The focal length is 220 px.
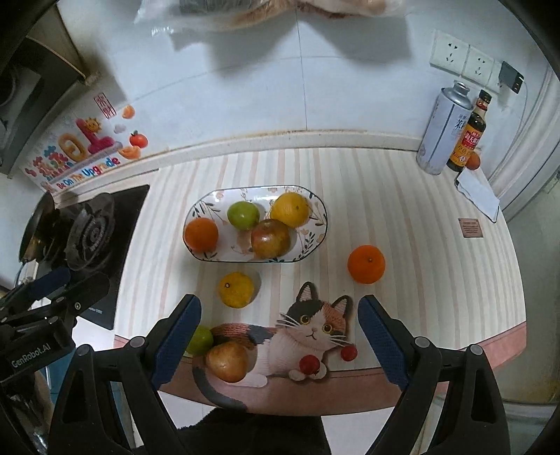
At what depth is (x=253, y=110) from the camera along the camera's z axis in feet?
1.36

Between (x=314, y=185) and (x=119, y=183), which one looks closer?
(x=314, y=185)

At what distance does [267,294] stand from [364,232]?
0.21 m

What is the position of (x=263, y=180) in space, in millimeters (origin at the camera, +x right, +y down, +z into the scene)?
(-34, -128, 467)

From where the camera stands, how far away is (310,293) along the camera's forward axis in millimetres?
350

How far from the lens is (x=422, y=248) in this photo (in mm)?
352

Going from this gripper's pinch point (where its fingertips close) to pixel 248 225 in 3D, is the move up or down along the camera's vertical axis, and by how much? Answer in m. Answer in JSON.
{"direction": "up", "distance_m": 0.058}

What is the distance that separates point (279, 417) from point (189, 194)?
50.3 cm

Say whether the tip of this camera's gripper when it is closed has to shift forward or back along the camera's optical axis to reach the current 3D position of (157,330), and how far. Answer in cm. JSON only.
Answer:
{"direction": "back", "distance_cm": 5.4}

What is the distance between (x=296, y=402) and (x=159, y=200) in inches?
21.20

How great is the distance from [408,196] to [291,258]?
29.4 cm

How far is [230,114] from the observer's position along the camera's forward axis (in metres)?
0.42

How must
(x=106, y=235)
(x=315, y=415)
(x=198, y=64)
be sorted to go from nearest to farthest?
1. (x=315, y=415)
2. (x=198, y=64)
3. (x=106, y=235)

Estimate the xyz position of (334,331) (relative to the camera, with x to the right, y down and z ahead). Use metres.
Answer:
(0.090, 0.151, 0.317)

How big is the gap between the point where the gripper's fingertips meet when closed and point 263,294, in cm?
23.9

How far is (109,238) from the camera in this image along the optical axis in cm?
45.0

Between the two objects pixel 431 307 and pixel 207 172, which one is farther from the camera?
pixel 207 172

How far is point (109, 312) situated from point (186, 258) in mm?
255

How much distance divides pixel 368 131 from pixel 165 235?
0.53 m

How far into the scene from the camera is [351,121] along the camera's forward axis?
0.43m

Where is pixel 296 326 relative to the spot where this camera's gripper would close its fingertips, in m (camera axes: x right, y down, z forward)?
(0.027, 0.107, 0.200)

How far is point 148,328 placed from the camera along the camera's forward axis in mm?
352

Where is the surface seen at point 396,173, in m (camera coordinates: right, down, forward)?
(0.274, -0.151, 0.433)

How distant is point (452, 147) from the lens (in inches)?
13.10

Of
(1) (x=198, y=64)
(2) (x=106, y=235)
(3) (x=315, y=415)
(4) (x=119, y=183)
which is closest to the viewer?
(3) (x=315, y=415)

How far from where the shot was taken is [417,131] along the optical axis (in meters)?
0.41

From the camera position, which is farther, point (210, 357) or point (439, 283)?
point (439, 283)
